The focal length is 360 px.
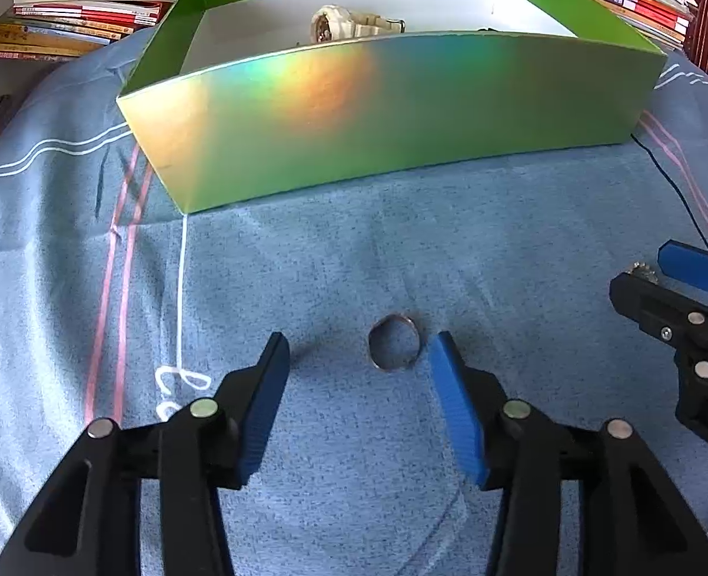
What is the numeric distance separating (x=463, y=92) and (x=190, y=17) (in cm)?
19.4

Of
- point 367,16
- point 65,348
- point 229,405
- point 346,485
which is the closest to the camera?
point 229,405

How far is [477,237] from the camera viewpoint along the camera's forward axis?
0.151m

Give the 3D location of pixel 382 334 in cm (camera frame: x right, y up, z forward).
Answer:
(1.0, -1.8, 13.4)

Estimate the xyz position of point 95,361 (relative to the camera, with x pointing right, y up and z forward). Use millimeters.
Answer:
(-115, -37, 130)

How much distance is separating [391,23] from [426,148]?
0.136 m

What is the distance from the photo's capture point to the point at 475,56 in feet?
0.371

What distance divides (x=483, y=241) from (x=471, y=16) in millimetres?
261

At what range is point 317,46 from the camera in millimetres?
102

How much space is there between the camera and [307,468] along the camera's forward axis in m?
0.113

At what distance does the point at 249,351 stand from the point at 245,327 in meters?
0.010

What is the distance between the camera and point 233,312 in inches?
5.52

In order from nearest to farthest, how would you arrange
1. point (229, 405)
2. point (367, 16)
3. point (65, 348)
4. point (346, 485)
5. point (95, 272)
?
point (229, 405)
point (346, 485)
point (65, 348)
point (95, 272)
point (367, 16)

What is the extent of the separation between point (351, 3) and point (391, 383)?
0.966ft

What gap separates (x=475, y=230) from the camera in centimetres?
15.2

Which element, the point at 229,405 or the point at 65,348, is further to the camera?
the point at 65,348

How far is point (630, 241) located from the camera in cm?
14.5

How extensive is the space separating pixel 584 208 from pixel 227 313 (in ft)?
0.579

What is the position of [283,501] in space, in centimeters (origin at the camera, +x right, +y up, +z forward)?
(-2.4, -7.4, 10.8)

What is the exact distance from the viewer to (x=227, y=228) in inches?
6.29

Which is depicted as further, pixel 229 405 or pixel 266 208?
pixel 266 208

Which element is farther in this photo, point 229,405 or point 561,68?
point 561,68

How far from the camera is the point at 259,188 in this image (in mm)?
158
